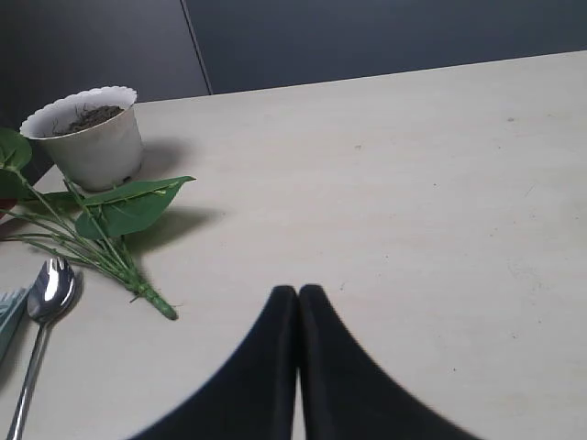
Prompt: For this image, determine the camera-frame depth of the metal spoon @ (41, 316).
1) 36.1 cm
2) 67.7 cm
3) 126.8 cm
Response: 1

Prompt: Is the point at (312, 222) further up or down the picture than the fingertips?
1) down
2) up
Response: 2

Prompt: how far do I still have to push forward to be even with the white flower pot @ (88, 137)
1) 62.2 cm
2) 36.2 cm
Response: 2

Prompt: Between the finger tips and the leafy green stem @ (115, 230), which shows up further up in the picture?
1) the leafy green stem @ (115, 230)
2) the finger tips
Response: 1

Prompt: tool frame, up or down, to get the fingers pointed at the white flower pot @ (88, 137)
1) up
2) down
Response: 2

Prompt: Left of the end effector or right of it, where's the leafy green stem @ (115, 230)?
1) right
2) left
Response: 2

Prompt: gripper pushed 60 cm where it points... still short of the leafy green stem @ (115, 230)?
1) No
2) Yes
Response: 1

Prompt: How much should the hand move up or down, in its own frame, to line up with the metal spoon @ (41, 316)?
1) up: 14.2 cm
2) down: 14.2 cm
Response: 2

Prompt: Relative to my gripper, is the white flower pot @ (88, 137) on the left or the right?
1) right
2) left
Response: 2

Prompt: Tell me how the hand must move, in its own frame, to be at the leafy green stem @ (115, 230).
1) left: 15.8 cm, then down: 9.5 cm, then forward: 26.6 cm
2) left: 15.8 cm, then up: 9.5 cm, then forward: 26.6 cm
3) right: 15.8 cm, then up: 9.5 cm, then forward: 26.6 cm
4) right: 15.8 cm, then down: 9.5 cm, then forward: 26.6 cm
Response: 1

